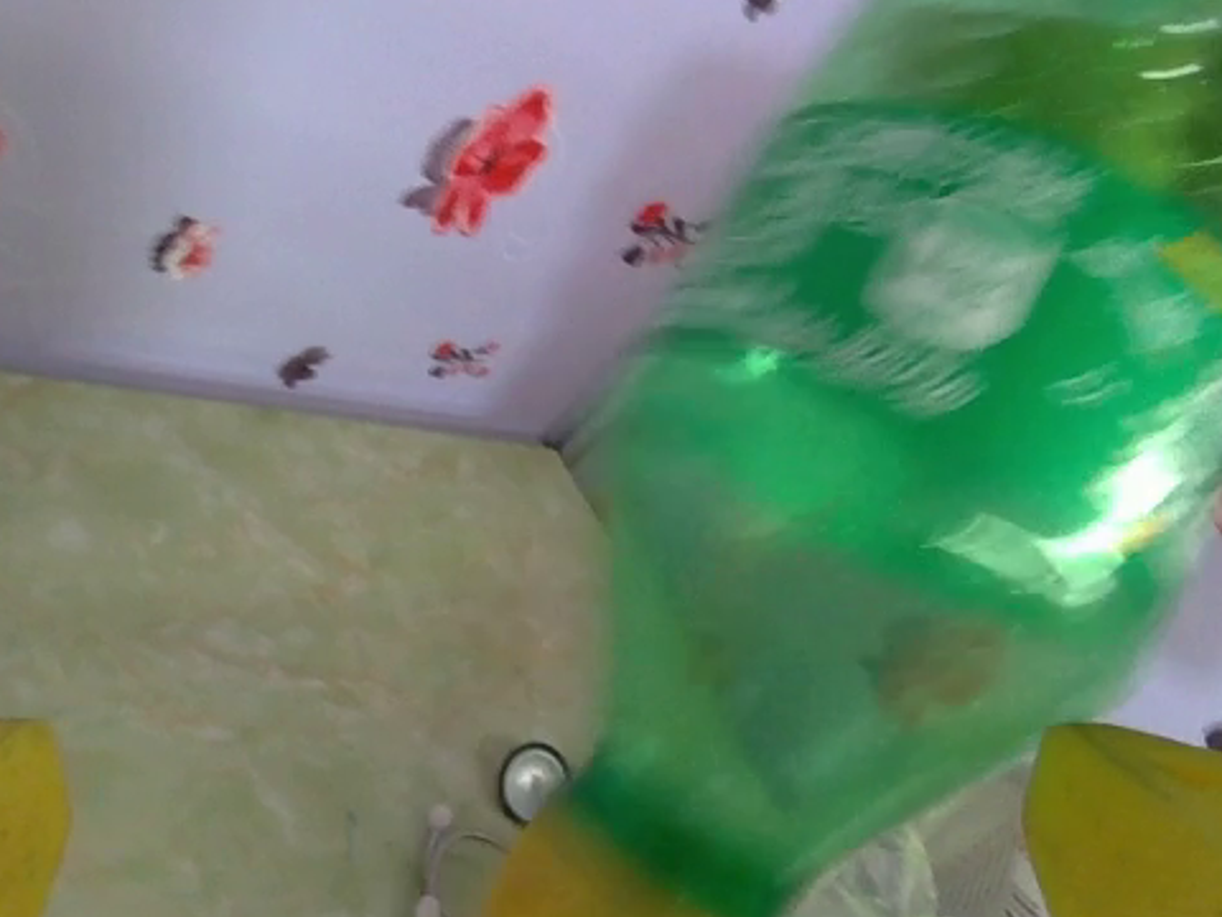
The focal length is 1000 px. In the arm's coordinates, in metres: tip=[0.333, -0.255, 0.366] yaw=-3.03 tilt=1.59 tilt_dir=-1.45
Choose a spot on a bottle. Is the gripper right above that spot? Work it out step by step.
Bottle: at (935, 411)
Where the gripper would land: below the image
Offset right in the image ≈ 0.013 m
Offset up in the image ≈ 0.011 m
Image right, in the arm's axes = (cos(yaw), sin(yaw)) = (cos(-3.03), sin(-3.03)) = (-0.994, -0.111)
Image up, in the arm's axes = (-sin(yaw), cos(yaw)) = (0.111, -0.994)
Move = offset right · image right + offset up · image up = 0.013 · (-0.994, -0.111) + 0.011 · (0.111, -0.994) = (-0.012, -0.012) m
Goal = tip + move = (0.333, -0.255) + (-0.012, -0.012) = (0.321, -0.267) m
Distance to move = √((-0.012)² + (-0.012)²) = 0.017 m
Lined up (within 0.02 m)? 0.017 < 0.02, so yes
